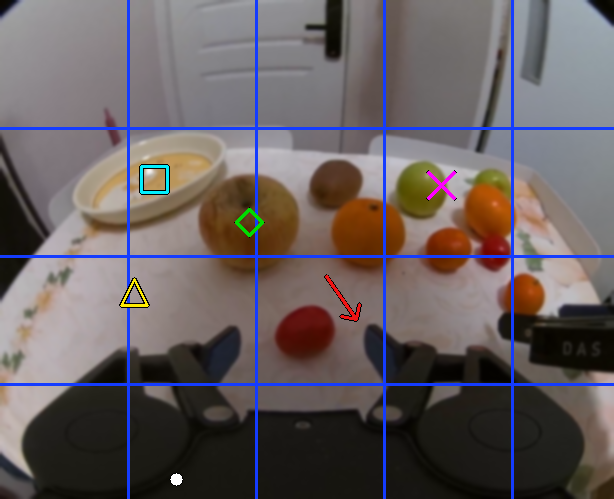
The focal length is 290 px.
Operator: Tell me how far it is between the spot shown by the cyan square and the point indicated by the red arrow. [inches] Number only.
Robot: 11.8
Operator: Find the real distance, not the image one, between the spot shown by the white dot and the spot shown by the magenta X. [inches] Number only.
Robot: 11.3
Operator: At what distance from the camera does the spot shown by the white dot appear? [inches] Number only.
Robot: 1.5
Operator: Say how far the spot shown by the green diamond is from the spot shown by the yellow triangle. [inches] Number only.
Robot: 4.5
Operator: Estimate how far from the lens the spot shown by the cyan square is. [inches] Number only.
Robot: 12.5
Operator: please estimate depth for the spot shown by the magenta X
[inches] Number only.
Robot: 9.8
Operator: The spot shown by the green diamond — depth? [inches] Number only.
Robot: 7.0
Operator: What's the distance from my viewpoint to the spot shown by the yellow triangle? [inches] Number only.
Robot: 7.9
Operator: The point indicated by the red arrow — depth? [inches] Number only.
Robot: 7.4
